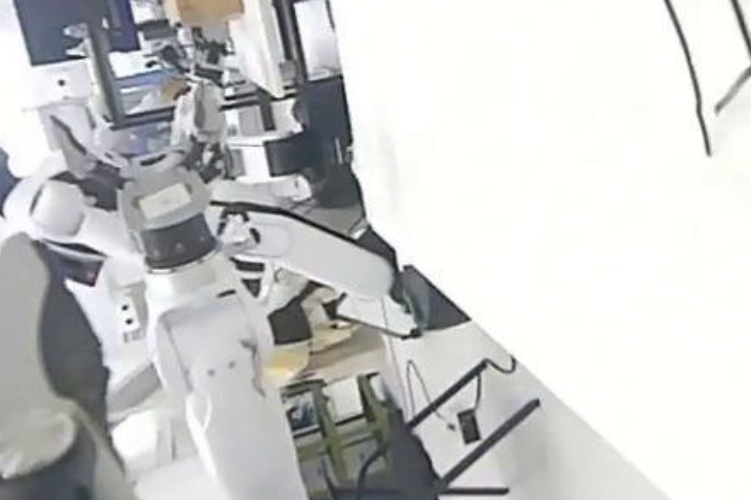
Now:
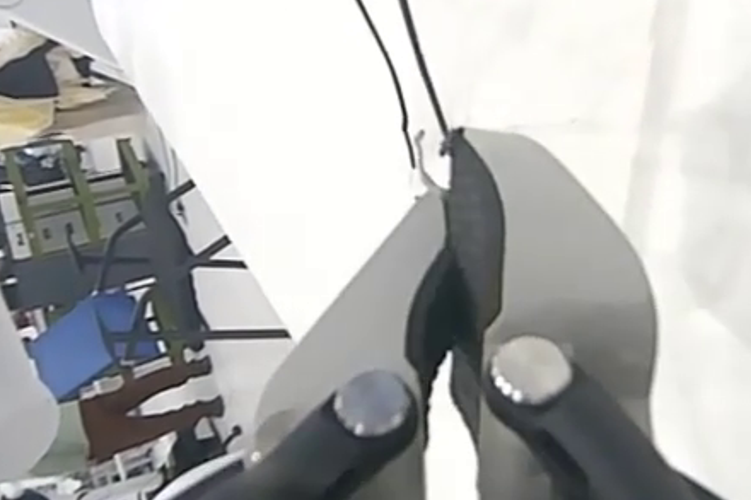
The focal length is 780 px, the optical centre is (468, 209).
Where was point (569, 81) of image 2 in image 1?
out of view
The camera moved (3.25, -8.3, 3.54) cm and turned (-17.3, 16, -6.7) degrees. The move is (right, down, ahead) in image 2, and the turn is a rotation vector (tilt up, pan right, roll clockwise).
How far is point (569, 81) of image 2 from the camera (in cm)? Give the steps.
Match in image 1: out of view, so can't triangulate
Estimated depth ≈ 17.0 cm
